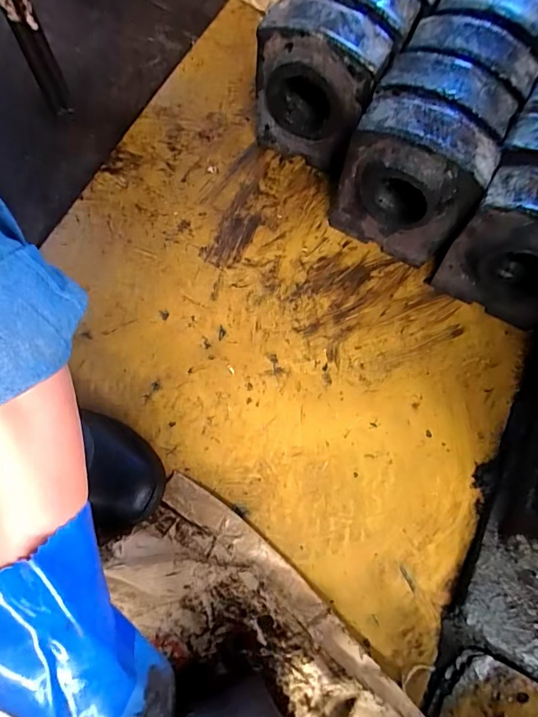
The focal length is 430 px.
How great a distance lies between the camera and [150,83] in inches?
28.46

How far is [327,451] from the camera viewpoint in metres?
0.531

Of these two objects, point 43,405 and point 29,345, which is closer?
point 29,345

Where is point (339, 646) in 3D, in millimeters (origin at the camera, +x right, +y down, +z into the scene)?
(76, 309, 456)

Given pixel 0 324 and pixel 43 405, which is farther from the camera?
pixel 43 405

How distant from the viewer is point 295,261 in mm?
602

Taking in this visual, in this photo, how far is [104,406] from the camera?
1.781 ft

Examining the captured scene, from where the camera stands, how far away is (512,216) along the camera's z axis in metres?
0.428

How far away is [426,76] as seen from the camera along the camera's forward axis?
1.494 ft

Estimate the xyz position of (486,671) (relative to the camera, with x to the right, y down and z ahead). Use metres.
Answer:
(0.235, 0.339, 0.460)

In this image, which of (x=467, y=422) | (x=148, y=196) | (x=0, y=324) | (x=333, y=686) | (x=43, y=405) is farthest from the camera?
(x=148, y=196)

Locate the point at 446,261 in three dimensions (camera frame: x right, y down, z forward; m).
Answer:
(0.225, -0.122, 0.538)

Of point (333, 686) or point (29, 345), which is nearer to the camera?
point (29, 345)

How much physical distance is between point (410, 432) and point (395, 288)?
0.650 ft

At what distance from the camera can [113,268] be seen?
23.65 inches

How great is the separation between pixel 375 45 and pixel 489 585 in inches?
23.94

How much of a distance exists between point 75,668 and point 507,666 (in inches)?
18.02

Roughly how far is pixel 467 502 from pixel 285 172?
519 millimetres

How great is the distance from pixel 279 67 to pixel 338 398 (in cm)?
41.1

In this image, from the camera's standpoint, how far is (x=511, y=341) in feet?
1.857

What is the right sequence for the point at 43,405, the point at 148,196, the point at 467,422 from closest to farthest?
1. the point at 43,405
2. the point at 467,422
3. the point at 148,196

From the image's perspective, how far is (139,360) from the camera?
559mm

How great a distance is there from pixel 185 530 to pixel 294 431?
0.173 meters
